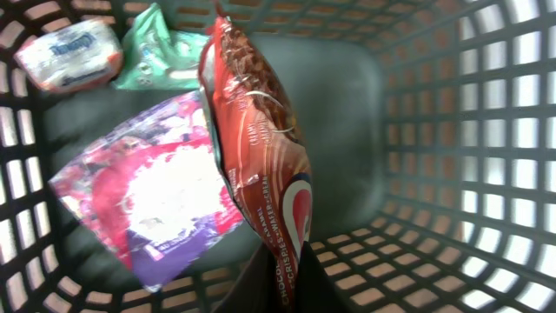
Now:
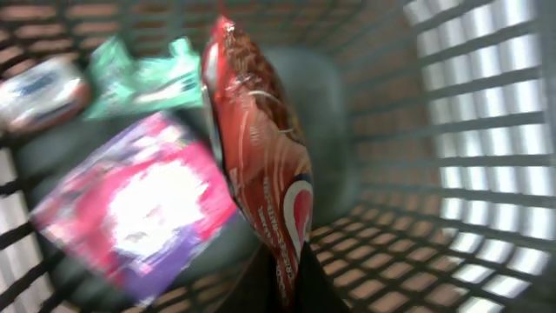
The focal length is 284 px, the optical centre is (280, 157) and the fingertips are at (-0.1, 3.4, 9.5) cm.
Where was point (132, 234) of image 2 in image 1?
[147, 219]
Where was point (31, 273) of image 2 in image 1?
[41, 242]
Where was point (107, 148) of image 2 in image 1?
[134, 123]
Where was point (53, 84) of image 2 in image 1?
[87, 47]
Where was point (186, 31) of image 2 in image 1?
[232, 8]
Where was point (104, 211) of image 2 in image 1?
[123, 190]
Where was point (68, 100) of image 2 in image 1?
[99, 66]
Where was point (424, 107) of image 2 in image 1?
[458, 124]
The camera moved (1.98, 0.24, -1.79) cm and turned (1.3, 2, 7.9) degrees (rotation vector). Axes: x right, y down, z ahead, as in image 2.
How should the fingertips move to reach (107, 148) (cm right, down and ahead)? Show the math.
Match in image 1: (134, 123)
Lens distortion: small
Without the rotation = (134, 123) rotated by (-1.3, -2, -7.9) degrees = (119, 150)
Parallax in x = 119 − 107 = 12 px
Pixels from centre = 119 − 280 = -161 px
Depth = (focal length × move right − pixels from centre × move ahead) ÷ parallax = (284 × 1.98 − (-161) × (-1.79)) ÷ 12 = (562.32 − 288.19) ÷ 12 = 274.13 ÷ 12 = 22.8 cm
Right of the camera ≈ -14.1 cm
Down from the camera ≈ -0.7 cm
Offset = (right, down, depth) − fingertips = (-14.1, -0.7, 22.8) − (-0.1, 3.4, 9.5) = (-14.0, -4.1, 13.3) cm
Is that point where the fingertips would close? no
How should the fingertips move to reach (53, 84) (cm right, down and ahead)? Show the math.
Match in image 1: (87, 47)
Lens distortion: small
Without the rotation = (87, 47) rotated by (-1.3, -2, -7.9) degrees = (60, 80)
Parallax in x = 60 − 53 = 7 px, too small to triangulate
Depth by eye ≈ 19.8 cm
Right of the camera ≈ -16.1 cm
Down from the camera ≈ -5.1 cm
Offset = (right, down, depth) − fingertips = (-16.1, -5.1, 19.8) − (-0.1, 3.4, 9.5) = (-16.0, -8.5, 10.3) cm
Is that point where the fingertips would close? no
